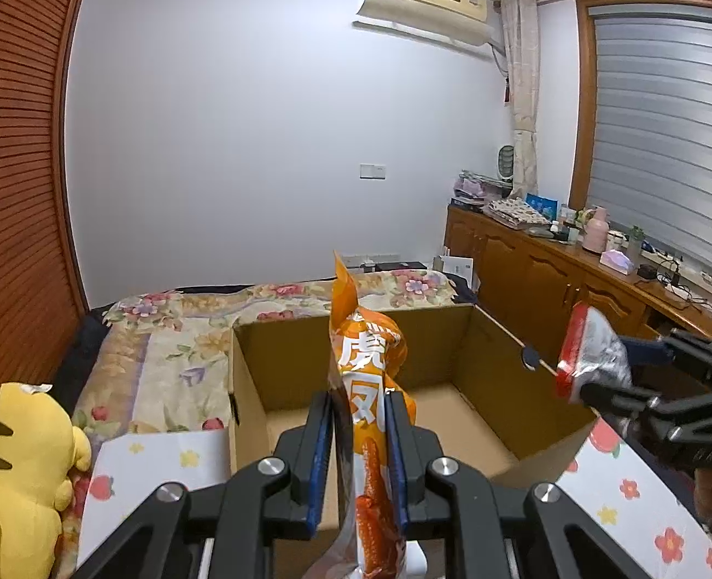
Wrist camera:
Tell me the distance between point (531, 138) and point (517, 82). In centimetres, please. Round it. Answer in JSON.
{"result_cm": 39}
What's the camera depth reading for point (208, 247) (centimetres)? Round it. Answer in JSON.
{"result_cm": 188}
Report the depth value at point (531, 138). In centimetres, please. Round it. Answer in JSON.
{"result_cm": 177}
point (517, 82) further from lens than point (593, 97)
Answer in JSON.
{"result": true}
What depth does the camera see point (248, 226) at (centimetres)? Round it. Answer in JSON.
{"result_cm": 191}
